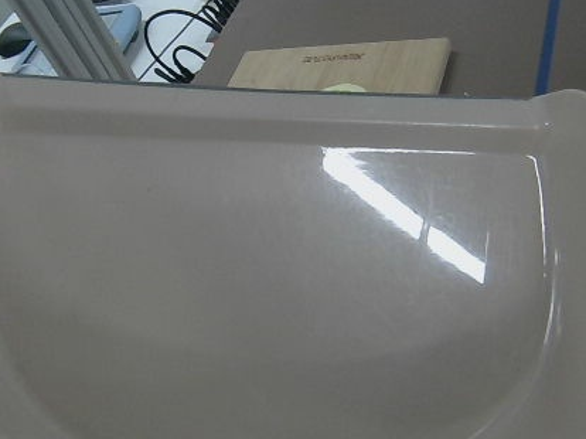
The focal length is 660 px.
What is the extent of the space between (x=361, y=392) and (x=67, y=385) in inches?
3.90

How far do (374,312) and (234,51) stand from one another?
643 millimetres

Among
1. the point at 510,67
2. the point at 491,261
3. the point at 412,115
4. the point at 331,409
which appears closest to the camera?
the point at 331,409

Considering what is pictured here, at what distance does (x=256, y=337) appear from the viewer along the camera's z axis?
0.754 feet

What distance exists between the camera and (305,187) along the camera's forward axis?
0.26 meters

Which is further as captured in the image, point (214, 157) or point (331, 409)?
point (214, 157)

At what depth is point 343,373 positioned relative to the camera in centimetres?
22.4

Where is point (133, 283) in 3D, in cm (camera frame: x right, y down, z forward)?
(-5.9, 2.4, 24.0)

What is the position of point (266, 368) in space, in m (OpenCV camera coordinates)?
(-0.009, 0.051, 0.225)

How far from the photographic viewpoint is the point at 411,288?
0.784ft

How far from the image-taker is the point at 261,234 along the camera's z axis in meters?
0.25

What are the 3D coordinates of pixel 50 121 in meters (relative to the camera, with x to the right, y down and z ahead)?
(-0.099, -0.040, 0.262)

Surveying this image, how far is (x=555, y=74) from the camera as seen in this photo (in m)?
0.63

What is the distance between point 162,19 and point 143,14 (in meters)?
0.07

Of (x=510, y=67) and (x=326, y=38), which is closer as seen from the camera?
(x=510, y=67)

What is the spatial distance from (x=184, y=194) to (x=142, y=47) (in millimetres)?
888

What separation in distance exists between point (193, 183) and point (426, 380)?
0.11m

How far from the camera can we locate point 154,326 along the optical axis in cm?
23.3

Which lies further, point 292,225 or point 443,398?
point 292,225

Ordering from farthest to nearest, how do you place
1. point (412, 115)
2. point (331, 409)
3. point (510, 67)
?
point (510, 67), point (412, 115), point (331, 409)

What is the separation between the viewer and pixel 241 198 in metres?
0.26

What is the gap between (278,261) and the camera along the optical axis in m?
0.24

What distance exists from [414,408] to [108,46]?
506mm
